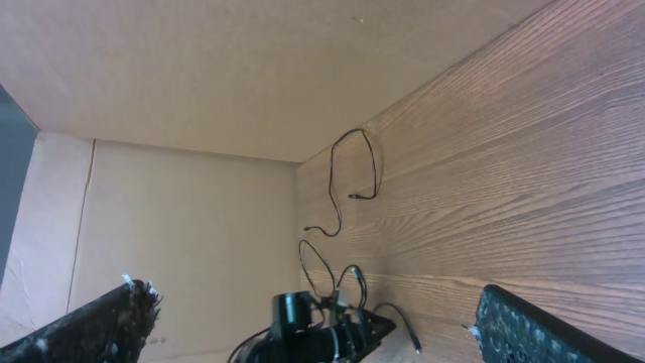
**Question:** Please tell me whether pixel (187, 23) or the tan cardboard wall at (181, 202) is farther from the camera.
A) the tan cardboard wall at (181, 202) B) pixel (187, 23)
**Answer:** A)

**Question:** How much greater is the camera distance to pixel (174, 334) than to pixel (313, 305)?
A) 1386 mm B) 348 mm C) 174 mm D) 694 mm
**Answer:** B)

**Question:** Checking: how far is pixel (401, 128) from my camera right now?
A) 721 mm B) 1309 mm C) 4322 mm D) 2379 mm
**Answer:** A)

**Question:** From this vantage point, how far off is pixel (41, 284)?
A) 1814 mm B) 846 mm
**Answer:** B)

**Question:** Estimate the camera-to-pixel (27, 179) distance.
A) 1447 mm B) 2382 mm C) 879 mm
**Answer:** C)

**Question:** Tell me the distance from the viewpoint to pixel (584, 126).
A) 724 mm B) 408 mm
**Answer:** B)

